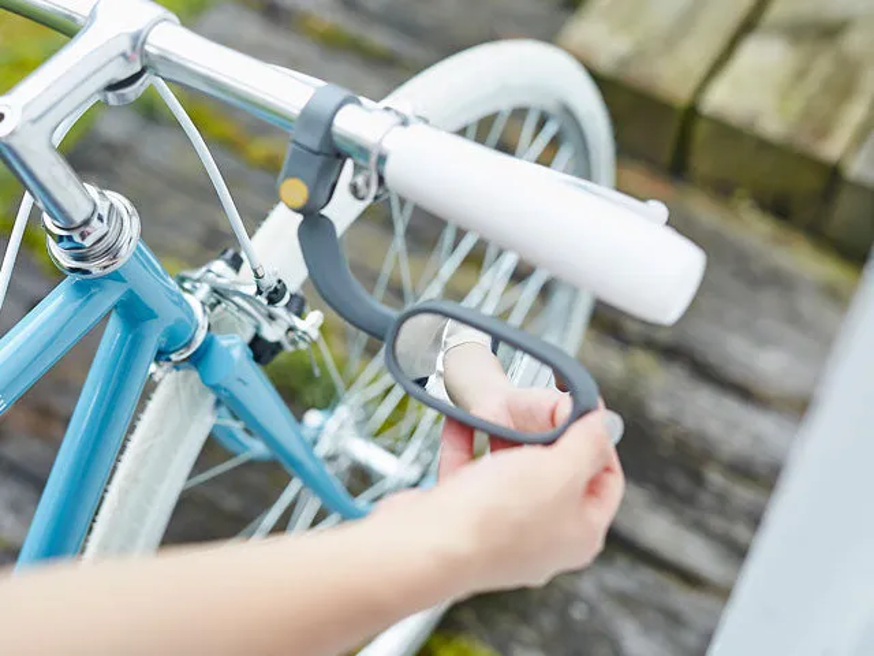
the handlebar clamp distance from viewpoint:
20.8 inches
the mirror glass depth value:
22.4 inches
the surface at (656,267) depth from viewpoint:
19.2 inches
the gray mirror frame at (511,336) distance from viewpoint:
20.0 inches
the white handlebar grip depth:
19.6 inches
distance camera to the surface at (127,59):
21.7 inches
